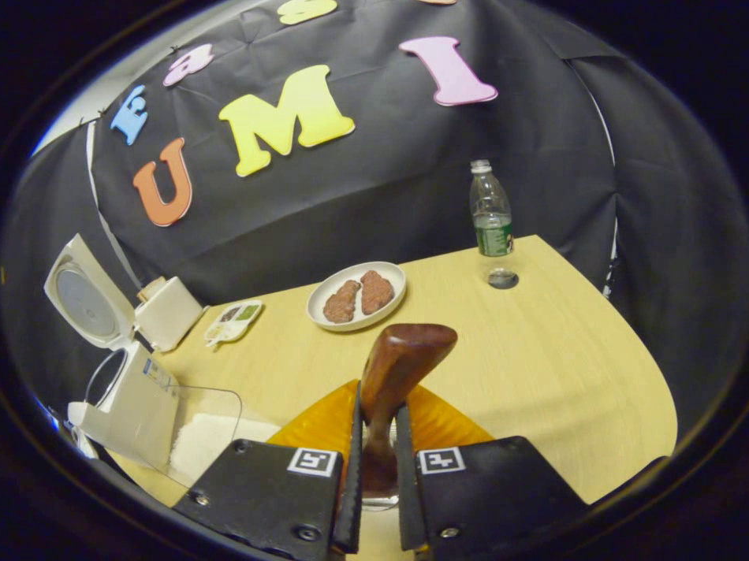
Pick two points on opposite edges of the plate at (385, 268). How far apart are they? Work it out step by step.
True size ≈ 19.8 cm
Edge pixels: (307, 313), (405, 280)
Size in pixels = √((405 − 307)² + (313 − 280)²) = 103 px
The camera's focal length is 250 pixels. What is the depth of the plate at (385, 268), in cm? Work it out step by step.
Depth = focal length × true size ÷ size in pixels = 250 × 19.8 ÷ 103 = 48.1 cm
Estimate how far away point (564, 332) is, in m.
0.251
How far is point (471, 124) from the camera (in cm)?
46.8
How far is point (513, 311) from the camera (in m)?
0.322
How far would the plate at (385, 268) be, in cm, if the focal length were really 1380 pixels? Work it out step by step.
Depth = focal length × true size ÷ size in pixels = 1380 × 19.8 ÷ 103 = 265.3 cm
